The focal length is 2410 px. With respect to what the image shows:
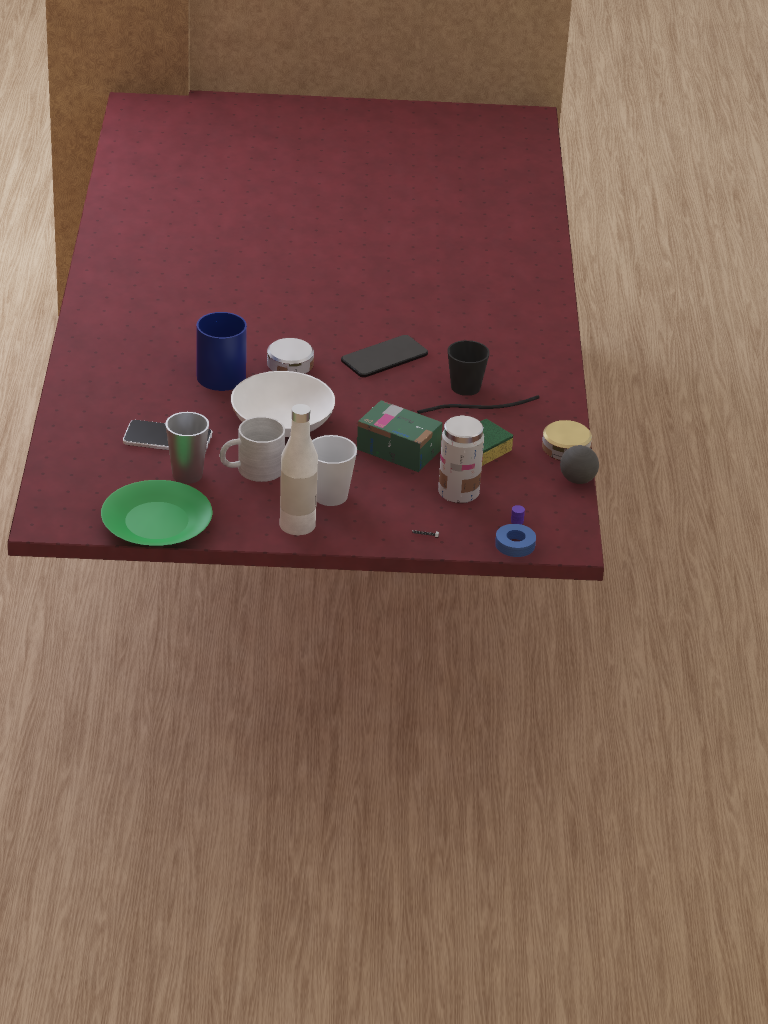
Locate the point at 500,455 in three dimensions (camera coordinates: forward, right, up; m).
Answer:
(4.193, 0.203, 0.098)

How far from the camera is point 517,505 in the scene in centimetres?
403.8

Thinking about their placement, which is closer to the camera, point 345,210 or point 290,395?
point 290,395

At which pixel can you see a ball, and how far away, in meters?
[579, 464], 4.096 meters

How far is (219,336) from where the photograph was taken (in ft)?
14.291

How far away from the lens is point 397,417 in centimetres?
417.1

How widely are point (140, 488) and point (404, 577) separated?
0.980m

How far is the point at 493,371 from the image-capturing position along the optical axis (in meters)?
4.416

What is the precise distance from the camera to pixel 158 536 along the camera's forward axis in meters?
3.960

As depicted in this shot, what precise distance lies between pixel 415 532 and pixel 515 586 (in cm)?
92.5

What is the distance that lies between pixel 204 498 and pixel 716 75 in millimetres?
3306

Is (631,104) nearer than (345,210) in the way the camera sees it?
No

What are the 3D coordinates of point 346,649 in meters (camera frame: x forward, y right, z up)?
(4.705, -0.073, -0.268)

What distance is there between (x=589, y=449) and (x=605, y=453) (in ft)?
3.876

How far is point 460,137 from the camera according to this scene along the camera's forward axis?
16.906 ft

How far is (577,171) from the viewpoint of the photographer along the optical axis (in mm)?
6334

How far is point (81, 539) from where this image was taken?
12.960 feet

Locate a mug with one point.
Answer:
[258, 449]

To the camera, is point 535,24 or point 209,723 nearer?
point 209,723
